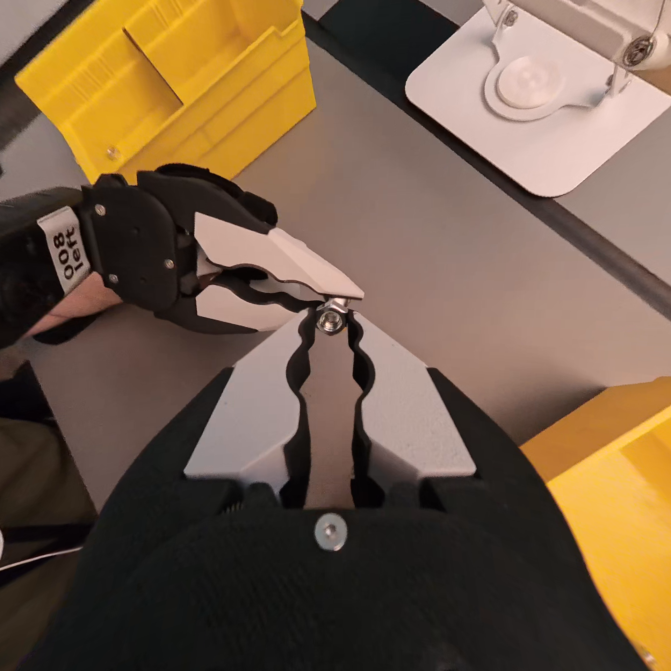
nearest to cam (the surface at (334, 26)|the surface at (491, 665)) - the surface at (491, 665)
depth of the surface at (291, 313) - 172mm
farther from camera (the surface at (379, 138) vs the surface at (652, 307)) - the surface at (379, 138)
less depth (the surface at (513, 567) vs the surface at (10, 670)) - the surface at (513, 567)
